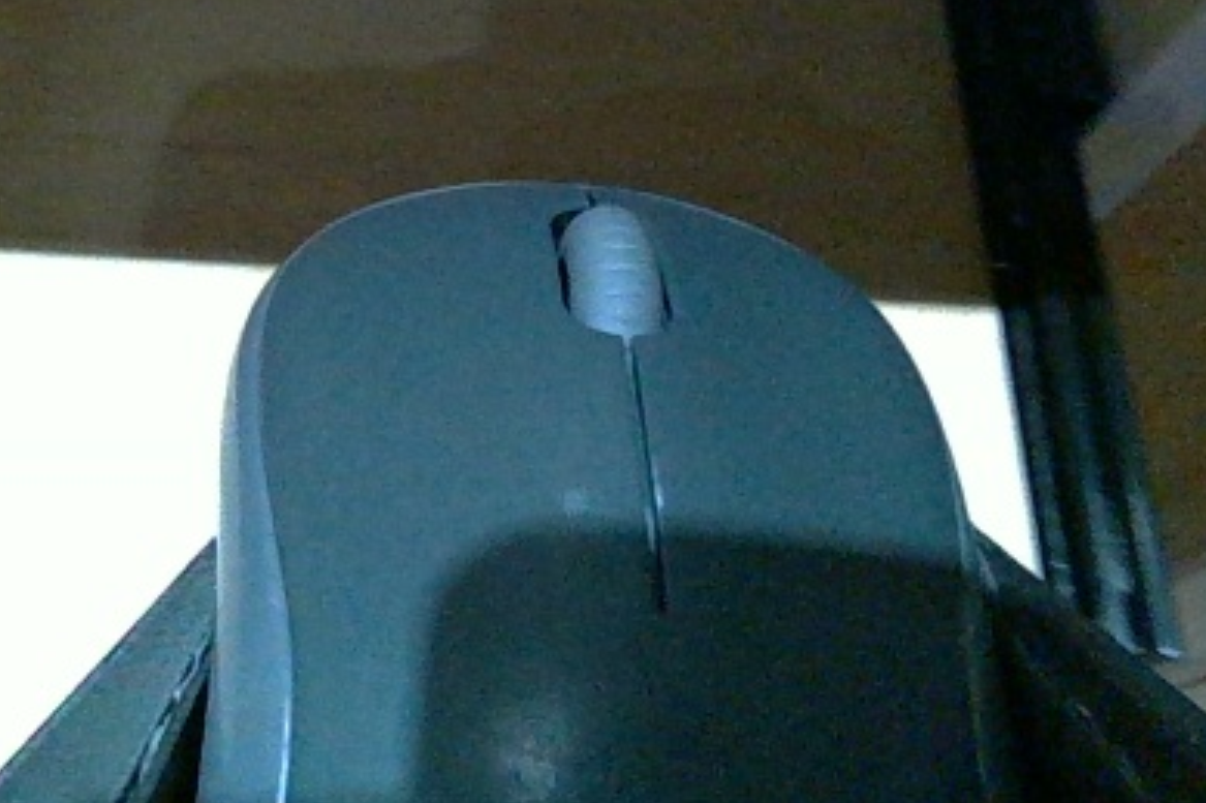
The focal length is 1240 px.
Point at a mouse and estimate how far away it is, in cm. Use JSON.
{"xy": [603, 711], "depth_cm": 7.2}
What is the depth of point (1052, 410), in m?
0.143
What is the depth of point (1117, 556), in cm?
13.4
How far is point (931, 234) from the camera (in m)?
0.156
